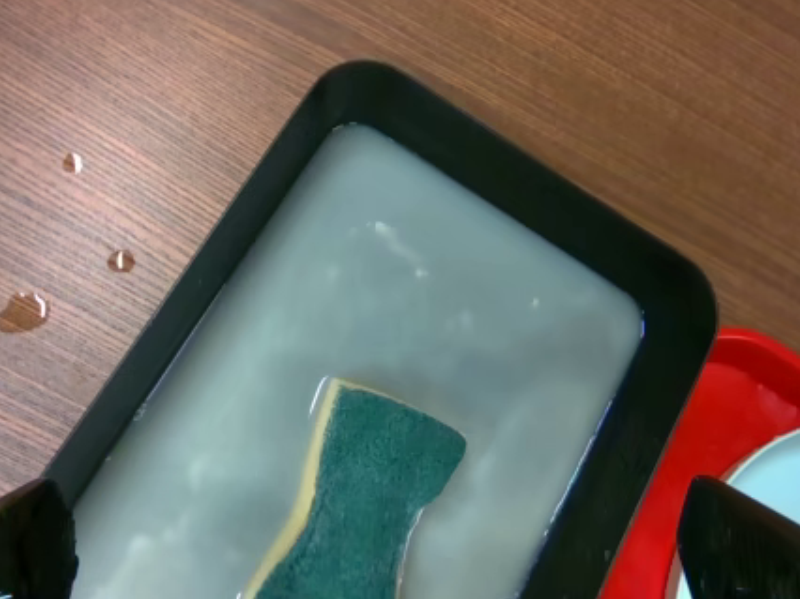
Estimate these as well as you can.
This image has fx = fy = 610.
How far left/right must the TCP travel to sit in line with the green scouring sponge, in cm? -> right 0.4
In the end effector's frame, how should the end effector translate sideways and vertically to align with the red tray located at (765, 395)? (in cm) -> right 18.3 and down 9.4
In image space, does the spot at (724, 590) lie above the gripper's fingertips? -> no
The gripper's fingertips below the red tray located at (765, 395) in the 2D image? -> yes
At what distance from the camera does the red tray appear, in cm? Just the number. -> 28.4
